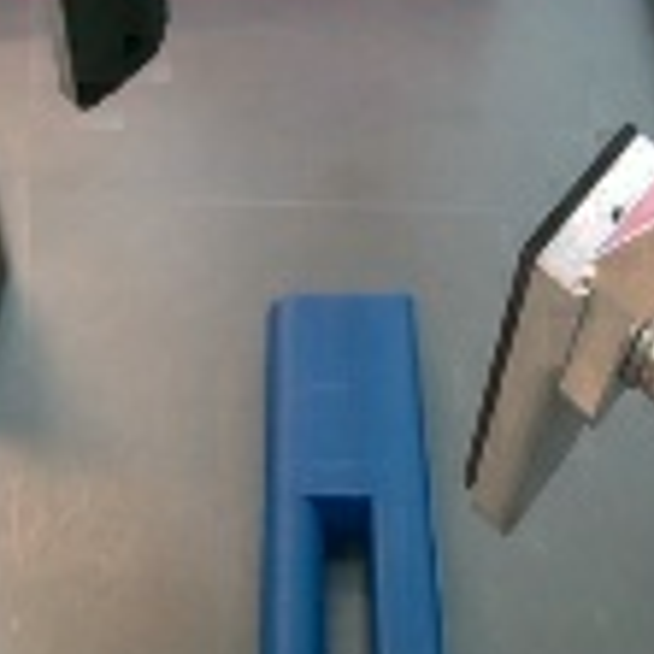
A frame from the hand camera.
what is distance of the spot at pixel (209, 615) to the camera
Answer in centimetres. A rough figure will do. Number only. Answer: 21
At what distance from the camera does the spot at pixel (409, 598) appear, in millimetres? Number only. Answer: 200
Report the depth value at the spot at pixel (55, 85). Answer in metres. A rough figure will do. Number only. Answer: 0.32
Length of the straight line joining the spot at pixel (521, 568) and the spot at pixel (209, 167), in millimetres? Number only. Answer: 140
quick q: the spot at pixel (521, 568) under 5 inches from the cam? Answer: No
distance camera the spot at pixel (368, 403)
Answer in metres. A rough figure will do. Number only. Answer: 0.23
